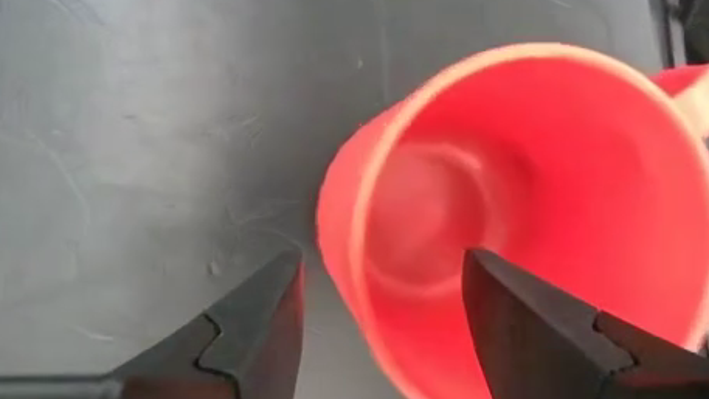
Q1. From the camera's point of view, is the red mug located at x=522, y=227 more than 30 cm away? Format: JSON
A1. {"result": false}

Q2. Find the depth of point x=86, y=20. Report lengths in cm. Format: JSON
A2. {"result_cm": 16.8}

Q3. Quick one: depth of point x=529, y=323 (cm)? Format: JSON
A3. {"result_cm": 7.7}

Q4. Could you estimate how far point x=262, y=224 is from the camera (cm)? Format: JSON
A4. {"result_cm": 18.1}

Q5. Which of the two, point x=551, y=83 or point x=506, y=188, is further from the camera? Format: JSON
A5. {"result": "point x=506, y=188"}

